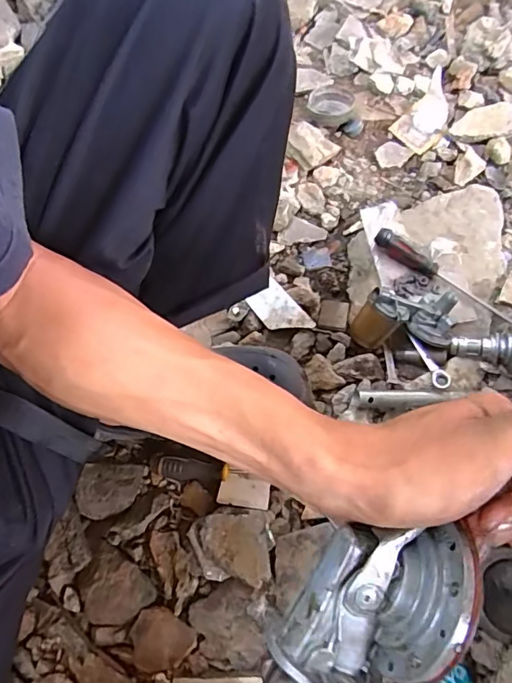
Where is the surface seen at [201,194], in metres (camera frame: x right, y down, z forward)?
(-0.041, -0.111, 0.379)

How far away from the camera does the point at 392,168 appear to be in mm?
804

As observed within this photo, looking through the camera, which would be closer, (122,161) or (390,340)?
(122,161)

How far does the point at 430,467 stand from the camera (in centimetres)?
20.4

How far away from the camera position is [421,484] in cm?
20.4

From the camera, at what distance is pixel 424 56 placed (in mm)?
883

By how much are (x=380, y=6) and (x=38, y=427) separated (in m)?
0.946

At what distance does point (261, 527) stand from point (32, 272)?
0.423m

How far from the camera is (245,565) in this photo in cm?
56.8

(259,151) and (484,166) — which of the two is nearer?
(259,151)

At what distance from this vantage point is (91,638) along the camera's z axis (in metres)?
0.565

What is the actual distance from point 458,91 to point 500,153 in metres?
0.145

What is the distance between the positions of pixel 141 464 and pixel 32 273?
38.9 centimetres

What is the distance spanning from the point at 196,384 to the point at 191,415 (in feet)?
0.057

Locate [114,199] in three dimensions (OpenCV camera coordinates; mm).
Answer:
(-91, -92, 325)

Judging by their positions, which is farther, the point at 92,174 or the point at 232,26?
the point at 92,174

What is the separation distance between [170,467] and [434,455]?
0.460 metres

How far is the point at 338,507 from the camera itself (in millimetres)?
233

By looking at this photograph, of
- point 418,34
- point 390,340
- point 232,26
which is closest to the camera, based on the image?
point 232,26

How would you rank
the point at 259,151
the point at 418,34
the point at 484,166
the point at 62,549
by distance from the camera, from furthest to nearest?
the point at 418,34
the point at 484,166
the point at 62,549
the point at 259,151

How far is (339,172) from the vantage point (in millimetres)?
800

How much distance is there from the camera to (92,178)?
316 mm

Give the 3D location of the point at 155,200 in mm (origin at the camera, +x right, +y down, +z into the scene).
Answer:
(-68, -95, 339)
